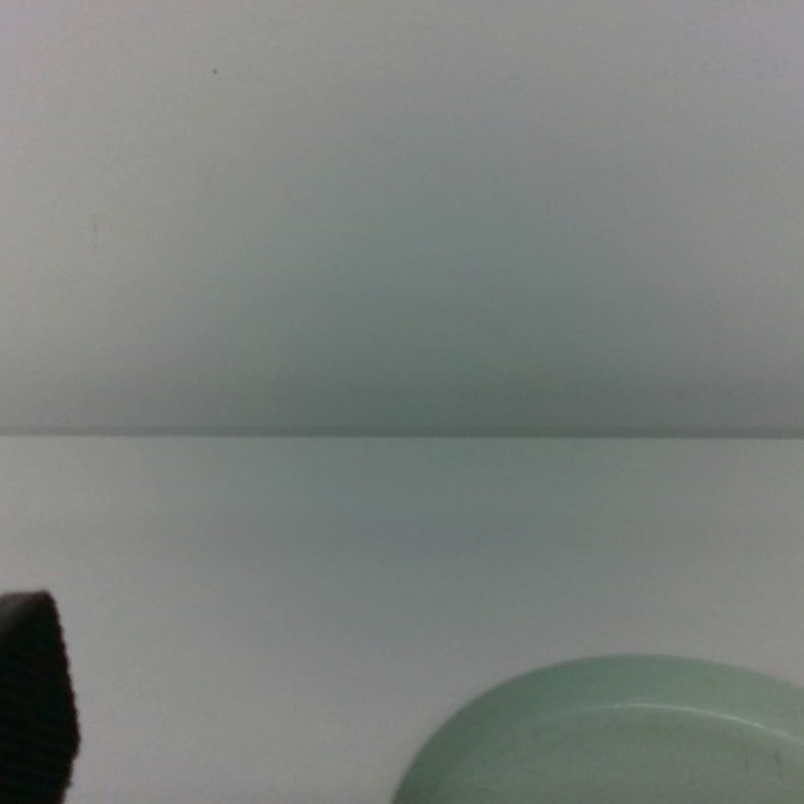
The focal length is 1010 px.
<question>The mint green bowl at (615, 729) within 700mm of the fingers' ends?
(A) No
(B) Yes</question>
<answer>(B)</answer>
